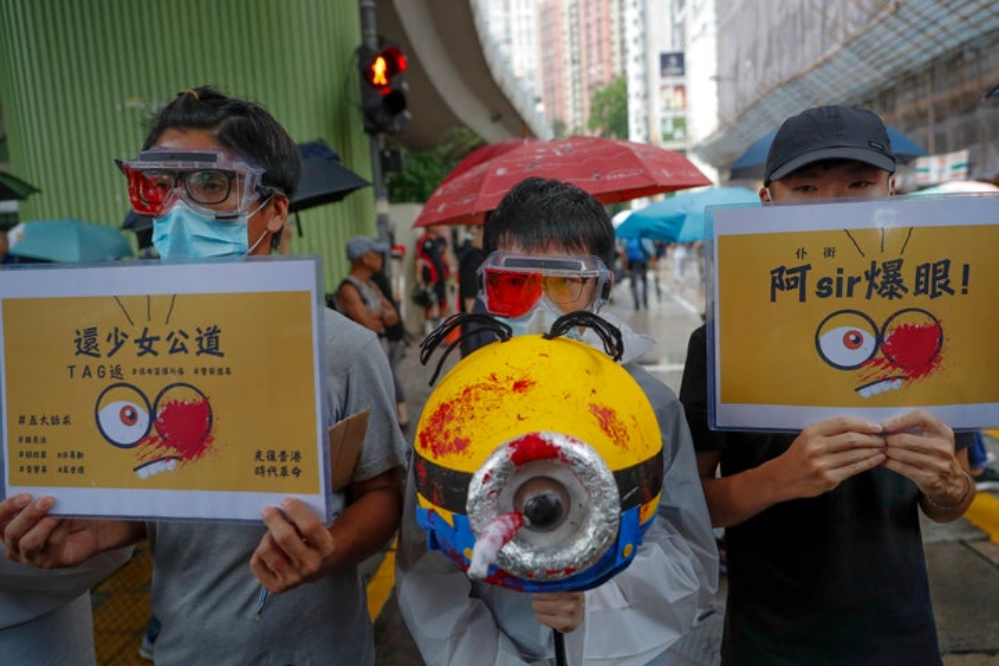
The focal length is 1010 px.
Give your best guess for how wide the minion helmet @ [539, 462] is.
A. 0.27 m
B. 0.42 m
A

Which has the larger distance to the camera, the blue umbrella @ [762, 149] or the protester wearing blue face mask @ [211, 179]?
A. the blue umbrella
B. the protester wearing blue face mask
A

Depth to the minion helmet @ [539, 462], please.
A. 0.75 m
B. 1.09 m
B

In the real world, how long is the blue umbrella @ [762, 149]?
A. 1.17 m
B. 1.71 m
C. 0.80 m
C

